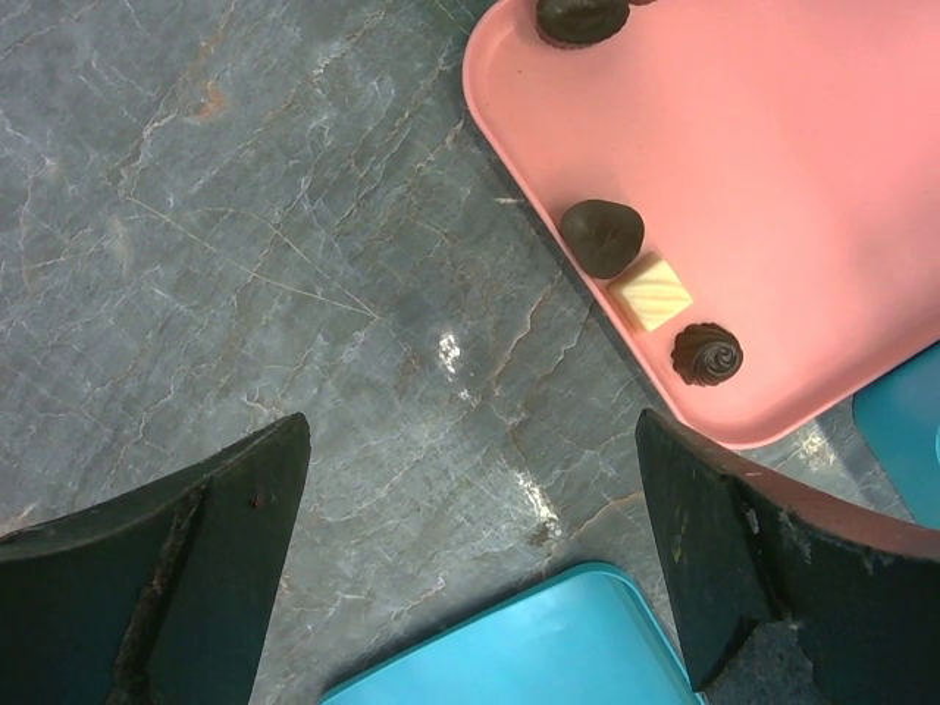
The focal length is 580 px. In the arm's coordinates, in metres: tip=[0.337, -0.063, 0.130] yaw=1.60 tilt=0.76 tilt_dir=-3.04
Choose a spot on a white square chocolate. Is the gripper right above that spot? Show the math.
White square chocolate: pixel (651, 293)
Going straight down, the gripper lands at: (494, 363)
Error right in the picture ≈ 0.067 m
Error up in the picture ≈ 0.033 m
Picture right, in the arm's axes = (cos(yaw), sin(yaw)) = (cos(1.60), sin(1.60)) = (-0.029, 1.000)
Picture up, in the arm's axes = (-sin(yaw), cos(yaw)) = (-1.000, -0.029)
Move = error right × picture right + error up × picture up = 0.067 × (-0.029, 1.000) + 0.033 × (-1.000, -0.029) = (-0.035, 0.066) m
Goal = tip + move = (0.337, -0.063) + (-0.035, 0.066) = (0.302, 0.003) m
Distance to move = √((-0.035)² + 0.066²) = 0.075 m
Lined up (within 0.02 m)? 0.075 ≥ 0.02, so no
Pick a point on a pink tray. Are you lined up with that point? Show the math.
Pink tray: pixel (768, 128)
Going straight down, the gripper lands at: (494, 363)
Error right in the picture ≈ 0.118 m
Error up in the picture ≈ 0.102 m
Picture right, in the arm's axes = (cos(yaw), sin(yaw)) = (cos(1.60), sin(1.60)) = (-0.029, 1.000)
Picture up, in the arm's axes = (-sin(yaw), cos(yaw)) = (-1.000, -0.029)
Move = error right × picture right + error up × picture up = 0.118 × (-0.029, 1.000) + 0.102 × (-1.000, -0.029) = (-0.105, 0.115) m
Goal = tip + move = (0.337, -0.063) + (-0.105, 0.115) = (0.232, 0.052) m
Distance to move = √((-0.105)² + 0.115²) = 0.156 m
Lined up (within 0.02 m)? 0.156 ≥ 0.02, so no
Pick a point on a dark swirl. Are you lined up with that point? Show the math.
Dark swirl: pixel (707, 353)
Going straight down, the gripper lands at: (494, 363)
Error right in the picture ≈ 0.091 m
Error up in the picture ≈ 0.007 m
Picture right, in the arm's axes = (cos(yaw), sin(yaw)) = (cos(1.60), sin(1.60)) = (-0.029, 1.000)
Picture up, in the arm's axes = (-sin(yaw), cos(yaw)) = (-1.000, -0.029)
Move = error right × picture right + error up × picture up = 0.091 × (-0.029, 1.000) + 0.007 × (-1.000, -0.029) = (-0.010, 0.091) m
Goal = tip + move = (0.337, -0.063) + (-0.010, 0.091) = (0.327, 0.028) m
Distance to move = √((-0.010)² + 0.091²) = 0.092 m
Lined up (within 0.02 m)? 0.092 ≥ 0.02, so no
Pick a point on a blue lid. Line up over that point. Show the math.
Blue lid: pixel (579, 639)
Going straight down, the gripper lands at: (494, 363)
Error right in the picture ≈ 0.042 m
Error up in the picture ≈ -0.139 m
Picture right, in the arm's axes = (cos(yaw), sin(yaw)) = (cos(1.60), sin(1.60)) = (-0.029, 1.000)
Picture up, in the arm's axes = (-sin(yaw), cos(yaw)) = (-1.000, -0.029)
Move = error right × picture right + error up × picture up = 0.042 × (-0.029, 1.000) + (-0.139) × (-1.000, -0.029) = (0.138, 0.046) m
Goal = tip + move = (0.337, -0.063) + (0.138, 0.046) = (0.475, -0.017) m
Distance to move = √(0.138² + 0.046²) = 0.145 m
Already lined up (within 0.02 m)? 0.145 ≥ 0.02, so no
